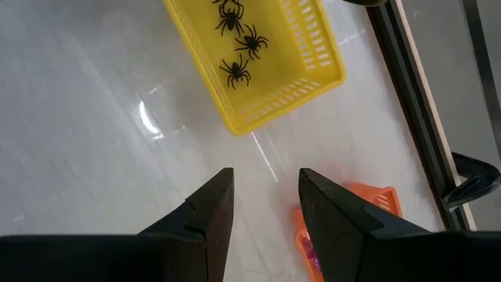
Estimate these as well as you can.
whats the distance gripper tips -> the yellow basket near column 258, row 55
[a] 57.8 cm
[b] 32.1 cm
[c] 9.9 cm
[d] 17.9 cm
Answer: [d] 17.9 cm
